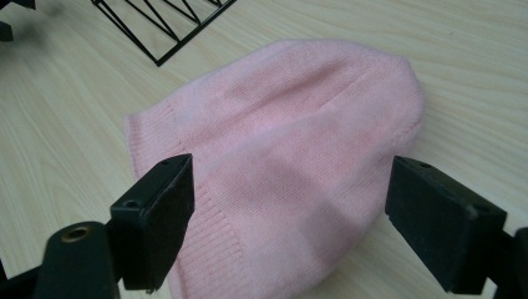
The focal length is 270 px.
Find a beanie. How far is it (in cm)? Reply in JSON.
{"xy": [280, 156], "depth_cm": 17.7}
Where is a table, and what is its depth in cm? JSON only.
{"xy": [473, 81], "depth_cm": 19.6}
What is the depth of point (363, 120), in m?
0.171
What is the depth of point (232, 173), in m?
0.183
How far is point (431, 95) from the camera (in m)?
0.200
